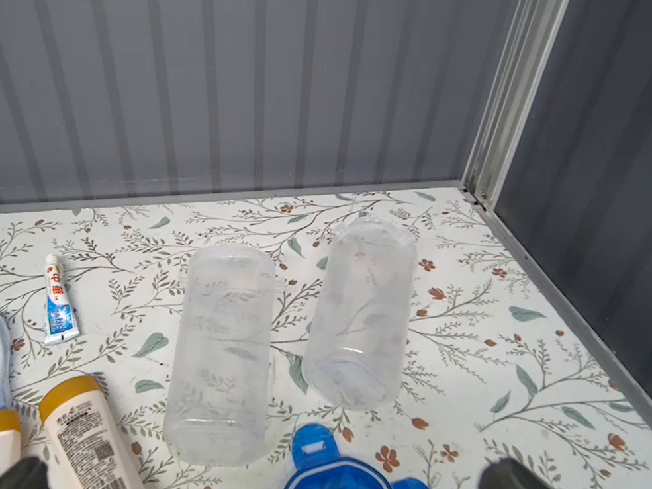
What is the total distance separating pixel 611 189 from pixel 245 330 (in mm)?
387

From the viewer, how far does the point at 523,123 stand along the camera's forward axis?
0.59 metres

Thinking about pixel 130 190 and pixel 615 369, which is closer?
pixel 615 369

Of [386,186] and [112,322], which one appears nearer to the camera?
[112,322]

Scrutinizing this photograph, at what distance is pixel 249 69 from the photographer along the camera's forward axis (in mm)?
501

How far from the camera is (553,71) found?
1.776ft

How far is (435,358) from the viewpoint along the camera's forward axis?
1.387 feet

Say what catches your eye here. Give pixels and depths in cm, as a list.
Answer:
- bottles (96, 465): 28.1 cm

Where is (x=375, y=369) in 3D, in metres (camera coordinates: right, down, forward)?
(0.039, 0.099, 0.393)

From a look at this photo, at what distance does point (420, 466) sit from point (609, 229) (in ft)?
1.01

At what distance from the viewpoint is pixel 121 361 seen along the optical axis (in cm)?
37.2

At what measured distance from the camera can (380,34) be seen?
51.4 cm

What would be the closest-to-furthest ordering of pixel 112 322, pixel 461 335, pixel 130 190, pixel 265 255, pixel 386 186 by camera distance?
pixel 112 322
pixel 461 335
pixel 265 255
pixel 130 190
pixel 386 186

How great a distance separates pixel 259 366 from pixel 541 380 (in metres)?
0.25

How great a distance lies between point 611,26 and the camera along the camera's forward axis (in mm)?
465

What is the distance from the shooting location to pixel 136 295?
0.43 metres

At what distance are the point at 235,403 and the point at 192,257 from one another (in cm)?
17.8

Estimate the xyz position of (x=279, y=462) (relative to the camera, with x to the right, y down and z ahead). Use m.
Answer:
(-0.036, 0.149, 0.329)
